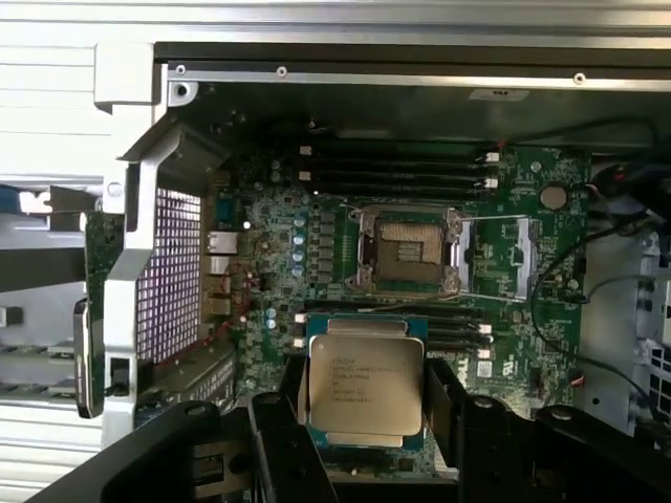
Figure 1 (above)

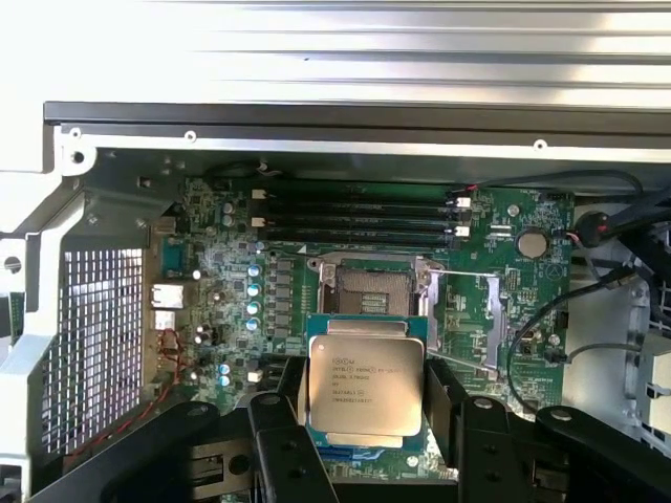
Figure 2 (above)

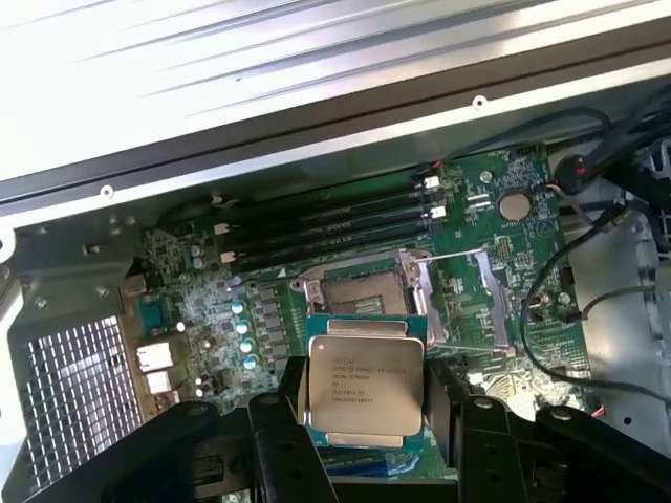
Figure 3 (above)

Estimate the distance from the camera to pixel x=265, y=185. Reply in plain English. Pixel x=265, y=185 is at a depth of 277 millimeters.
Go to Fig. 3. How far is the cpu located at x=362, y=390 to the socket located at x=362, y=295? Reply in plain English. The cpu located at x=362, y=390 and the socket located at x=362, y=295 are 156 millimeters apart.
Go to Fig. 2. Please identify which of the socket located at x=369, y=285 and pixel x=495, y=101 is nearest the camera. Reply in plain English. Looking at the socket located at x=369, y=285 and pixel x=495, y=101, the camera sits closer to pixel x=495, y=101.
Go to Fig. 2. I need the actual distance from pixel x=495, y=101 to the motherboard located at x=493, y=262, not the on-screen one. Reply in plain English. The straight-line distance between pixel x=495, y=101 and the motherboard located at x=493, y=262 is 174 millimeters.
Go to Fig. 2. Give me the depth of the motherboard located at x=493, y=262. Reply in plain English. From the lens, the motherboard located at x=493, y=262 is about 310 millimeters away.
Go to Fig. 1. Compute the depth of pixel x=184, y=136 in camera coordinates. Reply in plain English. The depth at pixel x=184, y=136 is 226 millimeters.
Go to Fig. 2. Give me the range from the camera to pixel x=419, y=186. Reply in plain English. The camera is separated from pixel x=419, y=186 by 311 millimeters.
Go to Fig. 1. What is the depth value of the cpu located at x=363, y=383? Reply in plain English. The distance from the camera to the cpu located at x=363, y=383 comes out to 136 millimeters.
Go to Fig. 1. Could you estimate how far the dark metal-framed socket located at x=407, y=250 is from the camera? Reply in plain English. The estimated depth of the dark metal-framed socket located at x=407, y=250 from the camera is 342 millimeters.
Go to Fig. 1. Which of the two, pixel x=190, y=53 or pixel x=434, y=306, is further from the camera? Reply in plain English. Between pixel x=190, y=53 and pixel x=434, y=306, the one lying at greater depth is pixel x=434, y=306.
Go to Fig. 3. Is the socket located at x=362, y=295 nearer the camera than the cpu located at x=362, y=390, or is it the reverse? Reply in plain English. For the socket located at x=362, y=295 versus the cpu located at x=362, y=390, closer to the camera is the cpu.
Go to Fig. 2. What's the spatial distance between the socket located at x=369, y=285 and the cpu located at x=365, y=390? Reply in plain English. Taking depth into account, the socket located at x=369, y=285 and the cpu located at x=365, y=390 are 171 millimeters apart.
